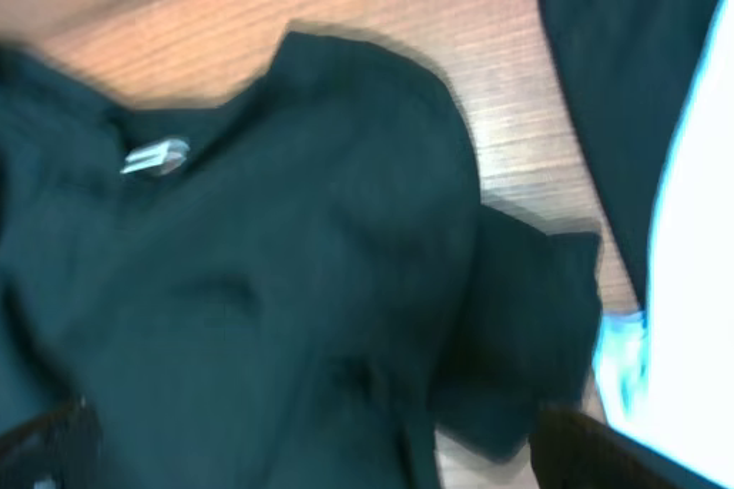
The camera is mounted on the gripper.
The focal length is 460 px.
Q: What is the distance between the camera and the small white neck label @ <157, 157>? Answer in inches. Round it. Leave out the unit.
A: 12
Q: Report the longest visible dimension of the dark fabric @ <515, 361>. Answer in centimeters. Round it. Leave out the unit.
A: 12
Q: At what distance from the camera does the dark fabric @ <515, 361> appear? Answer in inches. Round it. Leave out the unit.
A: 9
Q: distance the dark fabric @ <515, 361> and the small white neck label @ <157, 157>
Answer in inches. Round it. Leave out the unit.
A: 10
